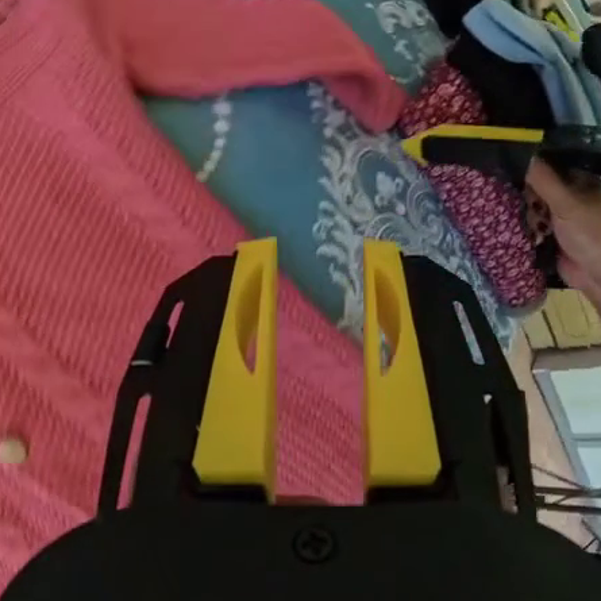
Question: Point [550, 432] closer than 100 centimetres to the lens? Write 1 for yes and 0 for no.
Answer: 0

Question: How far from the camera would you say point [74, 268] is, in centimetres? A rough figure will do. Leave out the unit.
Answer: 25

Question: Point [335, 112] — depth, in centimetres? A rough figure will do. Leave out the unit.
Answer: 44

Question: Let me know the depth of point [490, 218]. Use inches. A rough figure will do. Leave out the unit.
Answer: 19

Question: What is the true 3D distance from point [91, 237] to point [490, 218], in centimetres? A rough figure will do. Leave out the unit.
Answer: 48

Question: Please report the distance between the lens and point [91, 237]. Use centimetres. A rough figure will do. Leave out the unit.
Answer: 25

